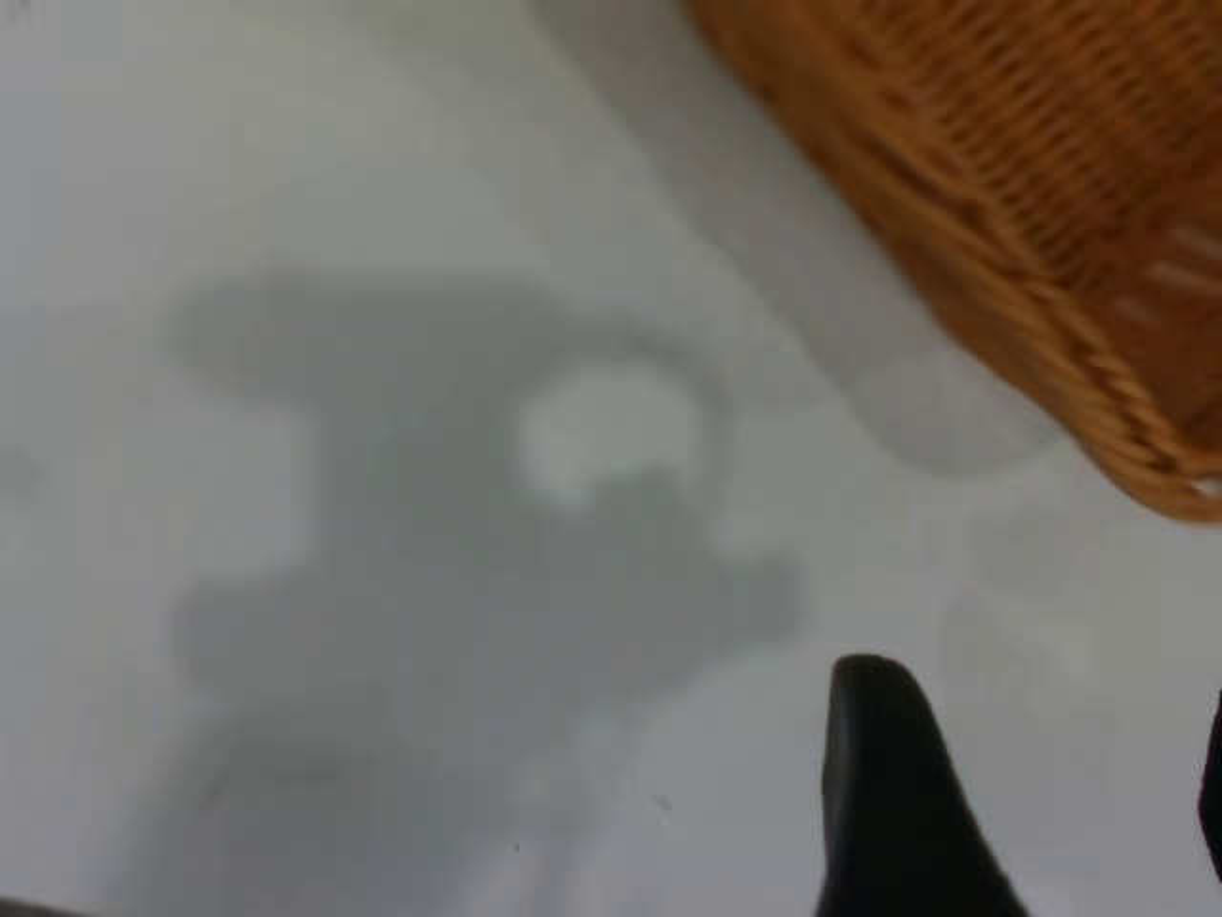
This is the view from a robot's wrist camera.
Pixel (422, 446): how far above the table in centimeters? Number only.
0.0
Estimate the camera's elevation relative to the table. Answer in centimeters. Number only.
29.8
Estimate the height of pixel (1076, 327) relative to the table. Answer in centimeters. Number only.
9.7
